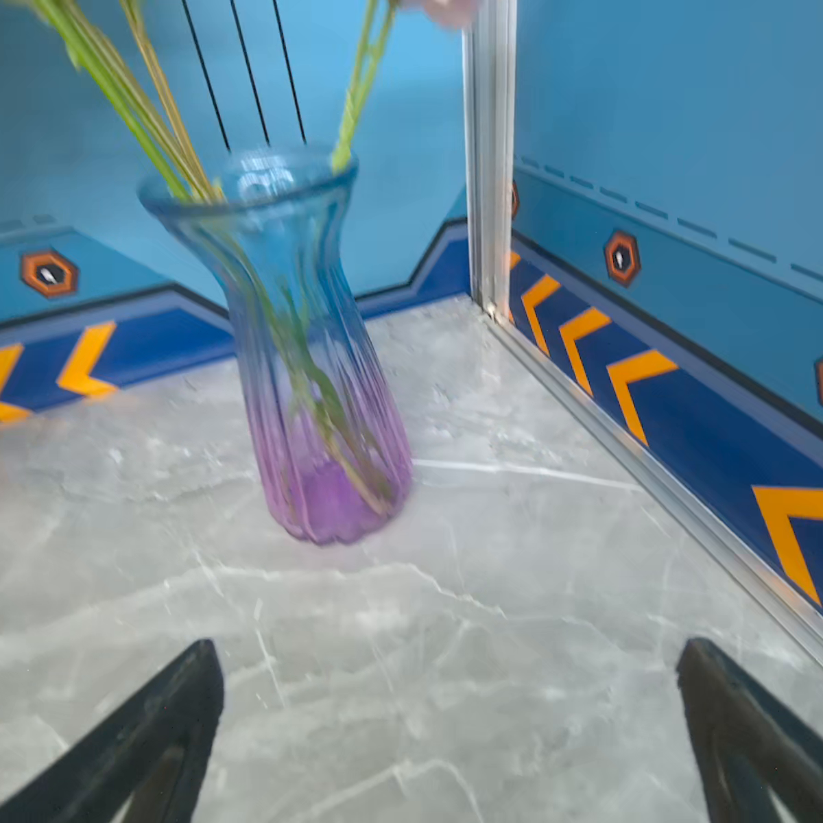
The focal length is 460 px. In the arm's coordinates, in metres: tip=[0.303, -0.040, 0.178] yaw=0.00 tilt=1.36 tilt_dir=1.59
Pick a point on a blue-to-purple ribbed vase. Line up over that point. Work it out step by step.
Blue-to-purple ribbed vase: pixel (306, 341)
Spot straight below the gripper: below the picture
Error right in the picture ~ -0.078 m
Error up in the picture ~ 0.175 m
Picture right, in the arm's axes = (cos(yaw), sin(yaw)) = (cos(0.00), sin(0.00)) = (1.000, 0.000)
Picture up, in the arm's axes = (-sin(yaw), cos(yaw)) = (0.000, 1.000)
Move = error right * picture right + error up * picture up = -0.078 * (1.000, 0.000) + 0.175 * (0.000, 1.000) = (-0.078, 0.175) m
New position = tip + move = (0.303, -0.040) + (-0.078, 0.175) = (0.225, 0.135) m
Length of the move = sqrt((-0.078)**2 + 0.175**2) = 0.192 m
Lined up before the move (within 0.02 m)? 0.192 >= 0.02, so no
